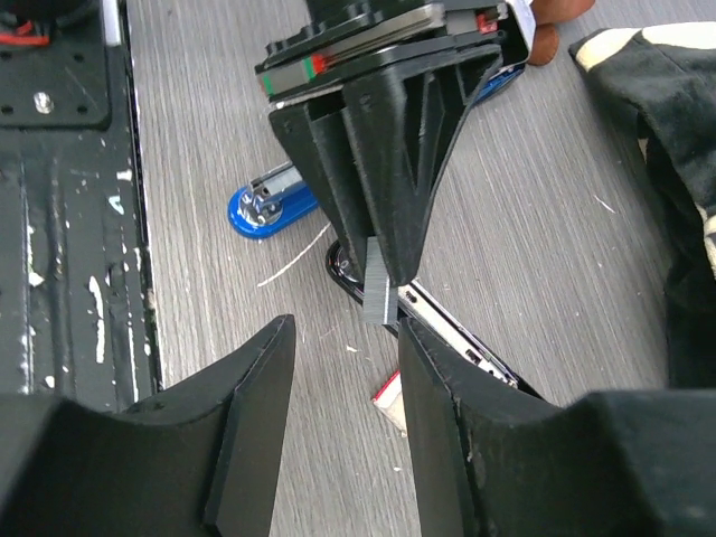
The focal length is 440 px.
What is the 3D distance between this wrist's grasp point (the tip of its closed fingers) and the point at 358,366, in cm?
14.2

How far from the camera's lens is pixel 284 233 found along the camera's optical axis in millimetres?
299

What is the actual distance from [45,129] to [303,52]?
8.32 inches

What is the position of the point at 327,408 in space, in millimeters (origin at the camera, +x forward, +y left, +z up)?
(271, 15, -84)

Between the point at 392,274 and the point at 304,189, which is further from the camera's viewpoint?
the point at 304,189

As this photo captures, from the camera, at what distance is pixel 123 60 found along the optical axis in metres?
0.304

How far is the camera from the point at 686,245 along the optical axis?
36.4cm

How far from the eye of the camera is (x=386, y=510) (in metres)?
0.263

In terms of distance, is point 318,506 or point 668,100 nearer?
point 318,506

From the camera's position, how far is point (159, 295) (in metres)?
0.265

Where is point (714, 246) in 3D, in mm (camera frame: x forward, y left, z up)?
(288, -240, 18)

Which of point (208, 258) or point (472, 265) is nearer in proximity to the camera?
point (208, 258)

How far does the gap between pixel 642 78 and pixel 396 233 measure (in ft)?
1.081

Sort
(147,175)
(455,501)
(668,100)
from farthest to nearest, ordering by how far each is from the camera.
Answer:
(668,100) > (147,175) > (455,501)

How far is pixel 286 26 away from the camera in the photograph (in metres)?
0.353

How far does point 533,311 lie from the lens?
334mm

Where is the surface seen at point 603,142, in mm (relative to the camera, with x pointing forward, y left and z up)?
(413, -238, 124)

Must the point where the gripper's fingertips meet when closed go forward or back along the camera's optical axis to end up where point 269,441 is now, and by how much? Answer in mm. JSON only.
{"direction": "back", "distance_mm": 46}

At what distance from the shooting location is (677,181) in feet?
1.204

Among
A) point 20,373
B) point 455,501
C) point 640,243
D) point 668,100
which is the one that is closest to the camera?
point 455,501

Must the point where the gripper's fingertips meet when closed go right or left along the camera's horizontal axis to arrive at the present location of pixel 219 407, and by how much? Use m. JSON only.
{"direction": "left", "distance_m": 0.020}

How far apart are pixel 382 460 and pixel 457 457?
221mm

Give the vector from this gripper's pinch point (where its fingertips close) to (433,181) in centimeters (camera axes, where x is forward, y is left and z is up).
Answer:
(3.6, -3.7, 5.6)

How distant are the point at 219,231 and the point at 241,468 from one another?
0.747ft

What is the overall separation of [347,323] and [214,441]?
229 mm

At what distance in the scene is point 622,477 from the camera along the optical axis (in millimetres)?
33

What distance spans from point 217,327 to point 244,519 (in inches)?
7.76
